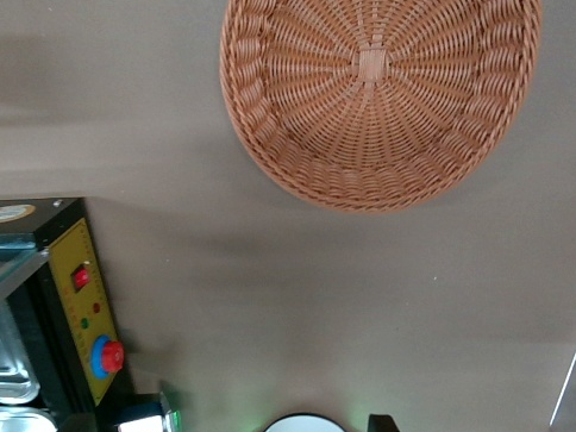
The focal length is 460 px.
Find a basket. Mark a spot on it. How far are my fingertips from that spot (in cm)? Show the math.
Where the fingertips would meet: at (235, 422), depth ≈ 16.3 cm
Basket: at (370, 92), depth ≈ 48.5 cm
Forward = object depth - fingertip depth = 48.5 - 16.3 = 32.2 cm
Right of the fingertips ≈ 11.8 cm
Down from the fingertips ≈ -24.4 cm
Distance = √(forward² + right² + down²) = √(32.2² + 11.8² + (-24.4)²) = 42.1 cm
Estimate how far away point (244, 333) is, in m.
0.666
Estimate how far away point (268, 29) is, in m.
0.462
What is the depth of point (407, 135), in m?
0.500
